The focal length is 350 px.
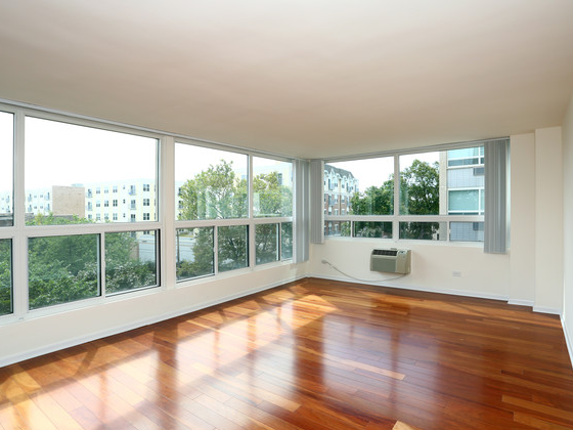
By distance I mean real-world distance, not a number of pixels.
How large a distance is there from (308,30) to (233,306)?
13.1ft

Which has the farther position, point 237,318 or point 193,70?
point 237,318

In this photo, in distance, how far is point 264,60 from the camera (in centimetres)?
235

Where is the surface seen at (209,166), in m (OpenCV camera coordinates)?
(-1.16, -0.73, 5.25)

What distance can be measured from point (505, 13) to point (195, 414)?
119 inches

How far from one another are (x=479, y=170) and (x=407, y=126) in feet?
6.33

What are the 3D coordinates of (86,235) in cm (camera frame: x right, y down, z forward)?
(-219, 23, 385)

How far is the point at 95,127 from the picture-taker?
3.92m

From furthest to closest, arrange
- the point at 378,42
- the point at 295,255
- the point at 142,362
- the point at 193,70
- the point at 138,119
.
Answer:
the point at 295,255 → the point at 138,119 → the point at 142,362 → the point at 193,70 → the point at 378,42

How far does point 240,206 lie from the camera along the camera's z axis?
5813mm

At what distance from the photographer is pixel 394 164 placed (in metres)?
6.22

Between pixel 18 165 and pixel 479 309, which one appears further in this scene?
pixel 479 309

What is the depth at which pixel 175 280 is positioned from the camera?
15.3 ft

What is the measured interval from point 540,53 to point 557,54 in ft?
0.40

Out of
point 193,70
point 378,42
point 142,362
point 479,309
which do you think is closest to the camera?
point 378,42

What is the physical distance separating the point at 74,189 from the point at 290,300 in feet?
10.6

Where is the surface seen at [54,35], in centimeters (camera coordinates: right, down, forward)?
(-130, -101, 197)

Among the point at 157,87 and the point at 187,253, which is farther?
the point at 187,253

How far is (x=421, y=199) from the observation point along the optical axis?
5983 mm

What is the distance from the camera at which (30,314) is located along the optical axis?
338cm

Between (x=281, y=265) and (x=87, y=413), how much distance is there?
4283 mm

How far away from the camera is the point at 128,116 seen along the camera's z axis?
3.71 m

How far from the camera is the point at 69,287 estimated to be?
3.71 m
